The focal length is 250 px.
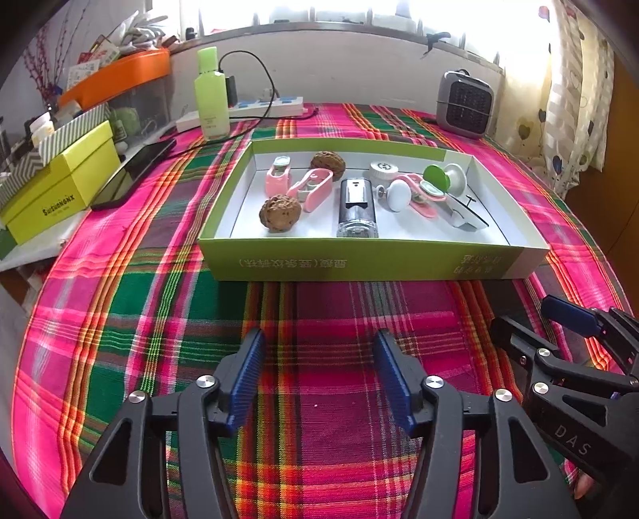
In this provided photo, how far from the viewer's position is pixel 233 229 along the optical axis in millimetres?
176

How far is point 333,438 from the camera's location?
0.09 m

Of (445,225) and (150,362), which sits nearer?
(150,362)

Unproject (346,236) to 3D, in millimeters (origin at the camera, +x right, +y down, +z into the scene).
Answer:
(17, -22, 152)

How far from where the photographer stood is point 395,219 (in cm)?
18.7

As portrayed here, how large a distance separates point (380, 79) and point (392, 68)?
0.05 meters

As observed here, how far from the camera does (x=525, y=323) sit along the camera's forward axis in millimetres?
127

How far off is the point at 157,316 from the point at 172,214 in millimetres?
109

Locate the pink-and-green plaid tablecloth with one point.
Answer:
(159, 304)

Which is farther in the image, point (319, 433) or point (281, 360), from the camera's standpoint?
point (281, 360)

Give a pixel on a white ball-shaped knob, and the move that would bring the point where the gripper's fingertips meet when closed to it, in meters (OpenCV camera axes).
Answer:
(399,196), offset (0.063, -0.094, 0.048)

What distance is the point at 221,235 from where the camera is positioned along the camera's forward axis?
0.15 m

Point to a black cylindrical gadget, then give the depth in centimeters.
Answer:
[356,208], 15.9 centimeters

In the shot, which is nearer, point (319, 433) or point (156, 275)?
point (319, 433)

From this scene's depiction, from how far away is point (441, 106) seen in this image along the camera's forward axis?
352 millimetres

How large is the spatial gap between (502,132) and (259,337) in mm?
851

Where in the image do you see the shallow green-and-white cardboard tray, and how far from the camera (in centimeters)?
(359,262), 13.4 centimeters

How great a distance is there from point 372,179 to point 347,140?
0.05 metres

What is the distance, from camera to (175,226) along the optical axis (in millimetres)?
186

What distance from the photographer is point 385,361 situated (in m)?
0.10

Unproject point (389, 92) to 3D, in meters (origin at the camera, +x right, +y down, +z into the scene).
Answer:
(0.185, -0.473, 0.503)
